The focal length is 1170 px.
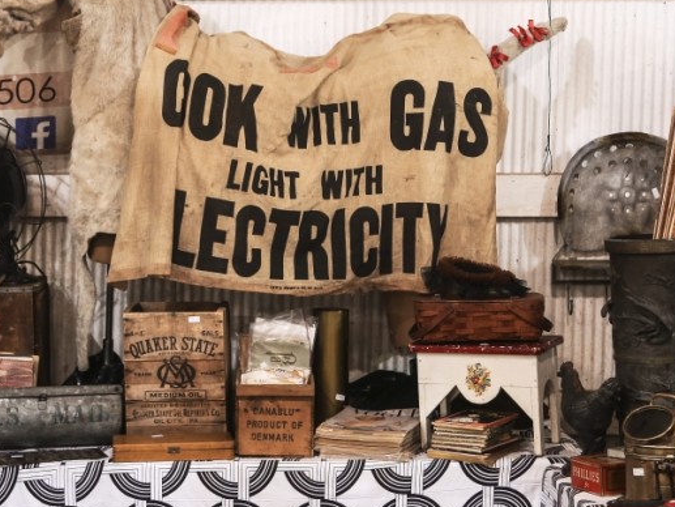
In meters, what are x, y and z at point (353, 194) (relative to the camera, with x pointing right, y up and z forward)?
(0.06, 0.23, 4.61)

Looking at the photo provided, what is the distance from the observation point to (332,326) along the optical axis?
4636 mm

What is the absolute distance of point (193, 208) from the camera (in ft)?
14.8

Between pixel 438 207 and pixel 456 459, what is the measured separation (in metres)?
0.96

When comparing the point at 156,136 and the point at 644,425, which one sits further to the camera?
the point at 156,136

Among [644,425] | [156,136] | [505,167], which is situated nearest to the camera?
[644,425]

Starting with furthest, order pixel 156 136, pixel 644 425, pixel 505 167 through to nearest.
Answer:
pixel 505 167 > pixel 156 136 > pixel 644 425

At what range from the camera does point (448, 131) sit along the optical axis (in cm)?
458

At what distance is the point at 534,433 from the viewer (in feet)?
14.2

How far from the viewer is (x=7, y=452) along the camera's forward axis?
4255mm

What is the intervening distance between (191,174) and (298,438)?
1.10 meters

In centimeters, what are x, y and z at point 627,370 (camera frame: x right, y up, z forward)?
(100, -41, 417)

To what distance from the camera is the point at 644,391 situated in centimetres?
411

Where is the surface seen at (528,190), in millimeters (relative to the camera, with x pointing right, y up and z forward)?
(839, 280, 5252)

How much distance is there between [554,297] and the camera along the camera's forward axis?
17.4ft

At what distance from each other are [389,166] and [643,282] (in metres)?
1.07

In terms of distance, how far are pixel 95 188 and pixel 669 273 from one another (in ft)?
7.00

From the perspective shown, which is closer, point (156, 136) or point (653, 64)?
point (156, 136)

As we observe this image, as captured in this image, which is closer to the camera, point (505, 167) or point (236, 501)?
point (236, 501)

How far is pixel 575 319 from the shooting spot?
5317 millimetres

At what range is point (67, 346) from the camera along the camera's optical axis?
519 centimetres

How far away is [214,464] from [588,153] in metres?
2.08

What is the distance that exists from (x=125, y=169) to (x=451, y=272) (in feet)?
4.33
